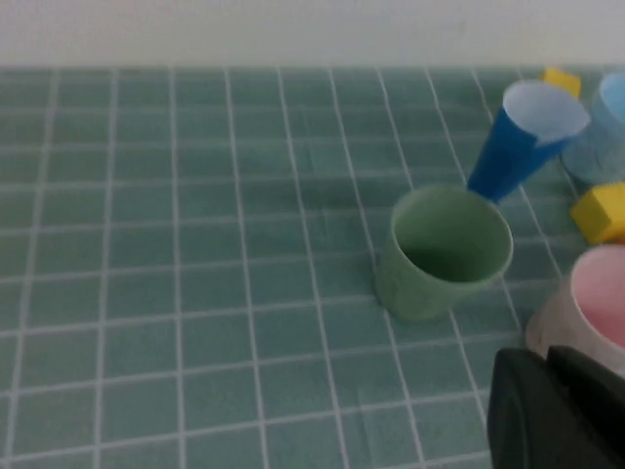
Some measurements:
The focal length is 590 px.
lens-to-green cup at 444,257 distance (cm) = 42.9
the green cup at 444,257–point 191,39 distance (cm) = 29.0
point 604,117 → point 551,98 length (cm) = 9.5
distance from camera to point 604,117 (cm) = 47.3
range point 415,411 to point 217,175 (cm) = 23.5
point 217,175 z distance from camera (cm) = 47.7
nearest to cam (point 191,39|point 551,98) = point 551,98
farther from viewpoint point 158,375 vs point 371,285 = point 371,285
